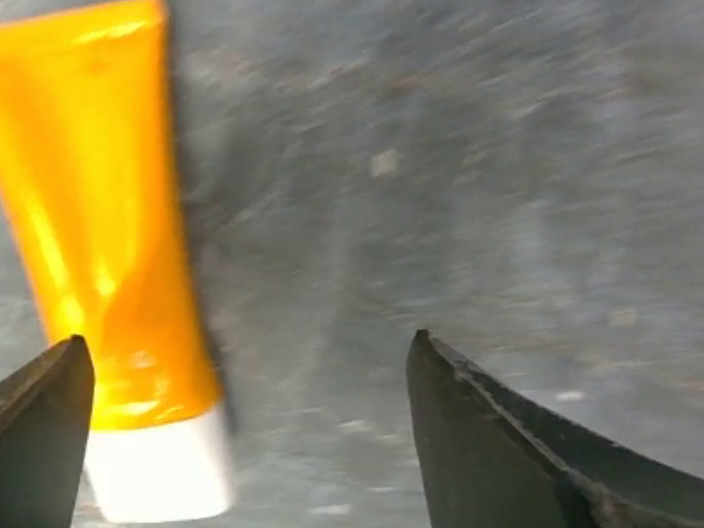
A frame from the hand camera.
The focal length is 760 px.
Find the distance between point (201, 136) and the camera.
17 cm
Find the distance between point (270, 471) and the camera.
20 cm
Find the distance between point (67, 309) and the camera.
16 cm
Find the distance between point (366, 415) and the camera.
20 cm
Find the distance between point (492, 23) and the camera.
17 cm
